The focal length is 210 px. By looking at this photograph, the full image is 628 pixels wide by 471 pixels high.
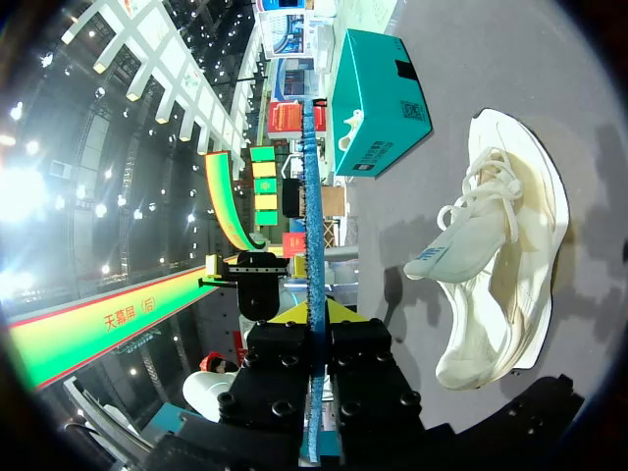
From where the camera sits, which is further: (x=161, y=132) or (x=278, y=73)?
(x=278, y=73)

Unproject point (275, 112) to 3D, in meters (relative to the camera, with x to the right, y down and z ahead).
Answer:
(-1.623, -4.242, 6.877)

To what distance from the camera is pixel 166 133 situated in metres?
4.541

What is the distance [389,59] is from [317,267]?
46.7cm

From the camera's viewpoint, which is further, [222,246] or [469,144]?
[222,246]

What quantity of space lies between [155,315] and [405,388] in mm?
6487

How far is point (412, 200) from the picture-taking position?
0.433 metres

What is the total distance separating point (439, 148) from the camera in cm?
31.1

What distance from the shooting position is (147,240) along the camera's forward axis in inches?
168.91

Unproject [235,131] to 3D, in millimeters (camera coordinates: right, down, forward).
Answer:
(-3353, -3802, 7393)

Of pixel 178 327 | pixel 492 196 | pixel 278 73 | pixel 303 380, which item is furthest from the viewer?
pixel 278 73

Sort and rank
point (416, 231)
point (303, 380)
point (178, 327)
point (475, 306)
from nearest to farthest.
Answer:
point (303, 380) → point (475, 306) → point (416, 231) → point (178, 327)

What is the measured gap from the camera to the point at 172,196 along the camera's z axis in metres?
5.234

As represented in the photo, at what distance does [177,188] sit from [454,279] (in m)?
7.106

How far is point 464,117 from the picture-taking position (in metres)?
0.225

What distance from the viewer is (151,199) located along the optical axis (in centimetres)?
439.6

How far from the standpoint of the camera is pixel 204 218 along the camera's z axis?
22.483 ft

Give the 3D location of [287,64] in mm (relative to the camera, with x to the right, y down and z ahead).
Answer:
(-1160, -6123, 6108)

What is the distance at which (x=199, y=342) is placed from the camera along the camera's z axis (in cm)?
597.6

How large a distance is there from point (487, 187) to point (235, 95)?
31.143 ft

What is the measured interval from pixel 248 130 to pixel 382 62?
8.738 m

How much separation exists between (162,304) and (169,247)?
1769mm

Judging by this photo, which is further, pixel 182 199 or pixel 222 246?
pixel 222 246
